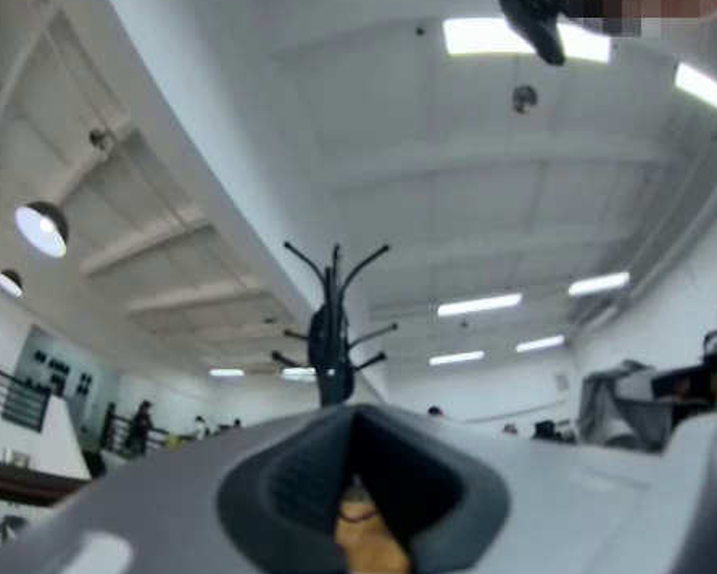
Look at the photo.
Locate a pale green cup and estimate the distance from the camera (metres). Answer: I don't see any pale green cup in this image.
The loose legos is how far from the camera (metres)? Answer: I can't spot any loose legos.
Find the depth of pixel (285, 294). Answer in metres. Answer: 1.71 m
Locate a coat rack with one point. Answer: (335, 326)
